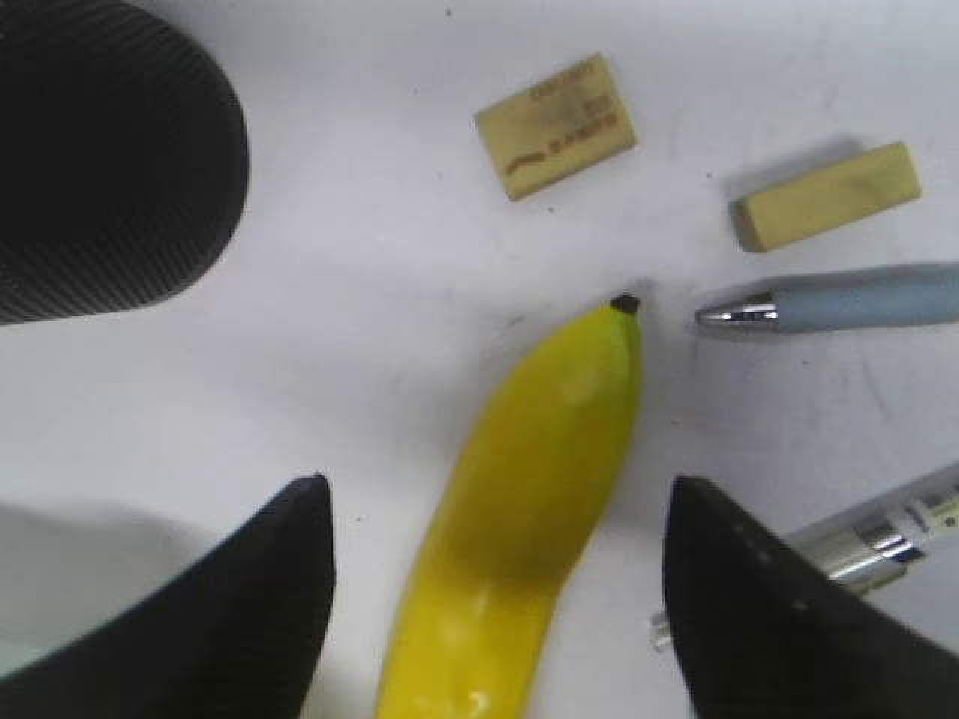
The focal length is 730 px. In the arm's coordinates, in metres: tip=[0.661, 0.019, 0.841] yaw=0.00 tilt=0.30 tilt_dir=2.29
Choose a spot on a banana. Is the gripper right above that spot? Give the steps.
Banana: pixel (546, 448)
Spot straight below the gripper: (533, 465)
Offset right in the picture ≈ 0.002 m
Offset up in the picture ≈ 0.003 m
Picture right, in the arm's axes = (cos(yaw), sin(yaw)) = (cos(0.00), sin(0.00)) = (1.000, 0.000)
Picture up, in the arm's axes = (-sin(yaw), cos(yaw)) = (0.000, 1.000)
Move = offset right · picture right + offset up · picture up = 0.002 · (1.000, 0.000) + 0.003 · (0.000, 1.000) = (0.002, 0.003) m
Target = tip + move = (0.661, 0.019) + (0.002, 0.003) = (0.663, 0.022) m
Distance to move = √(0.002² + 0.003²) = 0.004 m
Lined up (within 0.02 m)? 0.004 < 0.02, so yes
